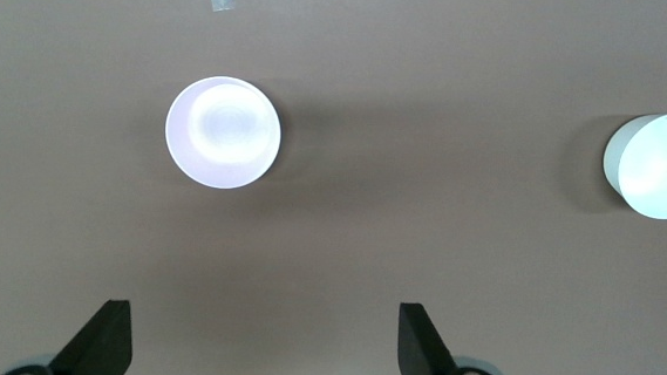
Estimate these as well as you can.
<question>Could you tell me whether the pink bowl at pixel (223, 134) would fit into a gap 10 inches wide?</question>
<answer>Yes</answer>
<question>how far away is the pink bowl at pixel (223, 134) from the white bowl at pixel (640, 165)
Round it.</question>
<answer>19 inches</answer>
<question>How much distance separates the camera from the white bowl at pixel (640, 165)? Round it.</question>
<answer>20 inches</answer>
